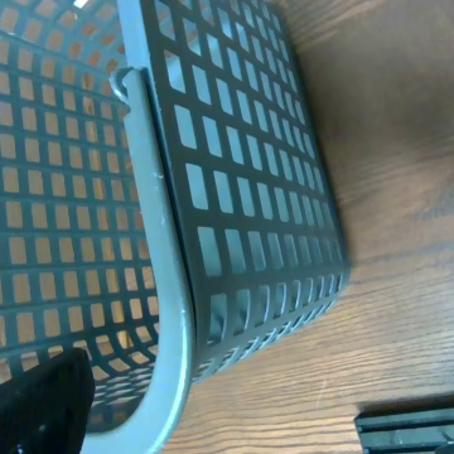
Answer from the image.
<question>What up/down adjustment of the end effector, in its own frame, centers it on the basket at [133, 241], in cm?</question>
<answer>15.4 down</answer>
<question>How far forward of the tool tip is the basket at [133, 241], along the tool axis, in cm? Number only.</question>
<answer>35.2</answer>
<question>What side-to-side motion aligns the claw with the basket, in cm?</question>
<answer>17.6 to the left</answer>
